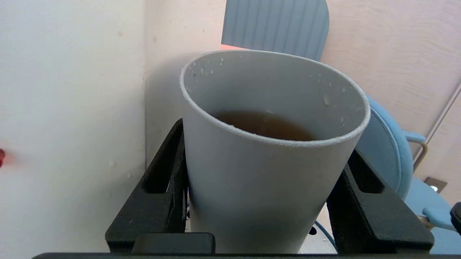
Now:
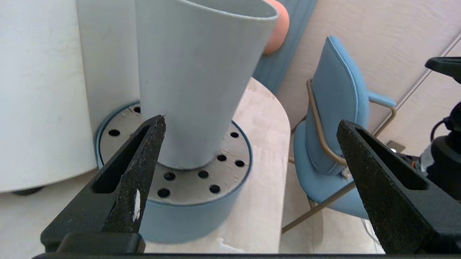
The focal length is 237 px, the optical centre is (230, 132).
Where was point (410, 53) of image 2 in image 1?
[426, 87]
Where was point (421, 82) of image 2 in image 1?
[446, 112]
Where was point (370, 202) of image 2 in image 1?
on the gripper
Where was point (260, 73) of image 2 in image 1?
hidden
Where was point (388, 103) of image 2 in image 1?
[416, 138]
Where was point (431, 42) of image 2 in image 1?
[446, 74]
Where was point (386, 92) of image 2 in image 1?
[410, 127]
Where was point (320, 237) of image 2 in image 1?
out of view
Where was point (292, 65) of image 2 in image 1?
hidden
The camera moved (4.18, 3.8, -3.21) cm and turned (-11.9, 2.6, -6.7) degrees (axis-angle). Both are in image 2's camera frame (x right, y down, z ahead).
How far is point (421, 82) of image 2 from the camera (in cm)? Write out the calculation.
Same point in image 1: (446, 112)
Lens distortion: small
Corrected for the turn = (446, 112) rotated by (11.9, -2.6, 6.7) degrees = (436, 88)
Shift in x = 436 − 421 = 15 px
Pixels from centre = 436 − 230 = 206 px
Depth = (focal length × move right − pixels from centre × move ahead) ÷ shift = (237 × 4.18 − 206 × (-3.21)) ÷ 15 = (990.66 − (-661.26)) ÷ 15 = 1651.92 ÷ 15 = 110.1 cm
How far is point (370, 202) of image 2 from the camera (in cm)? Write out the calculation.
Same point in image 1: it moves with the camera, so can't triangulate
Depth by eye ≈ 9.5 cm
